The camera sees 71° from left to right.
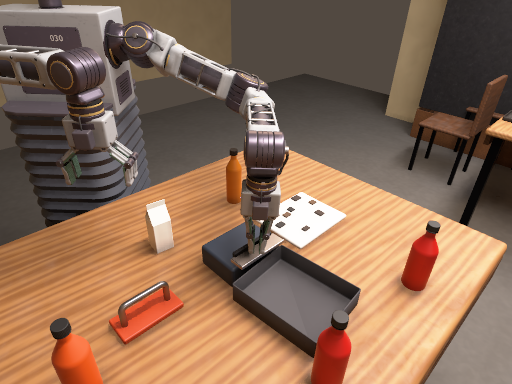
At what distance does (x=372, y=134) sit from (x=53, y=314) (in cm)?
359.3

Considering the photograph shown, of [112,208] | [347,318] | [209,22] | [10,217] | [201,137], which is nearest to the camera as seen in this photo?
[347,318]

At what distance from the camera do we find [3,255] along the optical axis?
90.9 centimetres

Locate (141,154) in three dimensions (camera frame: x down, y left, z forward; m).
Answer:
(-0.149, 0.456, 1.423)

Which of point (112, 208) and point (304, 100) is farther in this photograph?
point (304, 100)

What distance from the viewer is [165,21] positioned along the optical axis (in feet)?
17.200

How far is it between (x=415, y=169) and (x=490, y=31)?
1280 mm

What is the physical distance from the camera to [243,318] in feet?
2.508

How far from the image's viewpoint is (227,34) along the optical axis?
610.2 cm

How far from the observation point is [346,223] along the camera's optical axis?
3.473 feet

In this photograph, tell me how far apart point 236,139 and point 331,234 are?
2721 millimetres

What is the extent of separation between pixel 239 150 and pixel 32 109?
2423 mm

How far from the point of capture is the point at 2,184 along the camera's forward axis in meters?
2.791

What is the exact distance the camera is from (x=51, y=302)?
31.02 inches

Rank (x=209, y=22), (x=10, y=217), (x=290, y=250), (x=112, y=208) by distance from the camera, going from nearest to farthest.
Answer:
1. (x=290, y=250)
2. (x=112, y=208)
3. (x=10, y=217)
4. (x=209, y=22)

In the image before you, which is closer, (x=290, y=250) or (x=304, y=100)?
(x=290, y=250)

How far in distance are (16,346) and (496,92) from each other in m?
3.141

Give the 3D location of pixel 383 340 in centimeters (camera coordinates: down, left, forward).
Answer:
(30.2, -25.9, 72.7)

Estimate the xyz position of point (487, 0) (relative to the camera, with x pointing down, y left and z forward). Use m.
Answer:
(-1.570, -1.898, 2.932)

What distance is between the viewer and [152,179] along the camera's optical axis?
291.1 centimetres

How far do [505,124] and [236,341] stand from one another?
7.057 feet

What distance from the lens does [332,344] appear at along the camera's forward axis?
0.568 m

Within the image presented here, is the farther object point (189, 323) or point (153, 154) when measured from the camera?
point (153, 154)
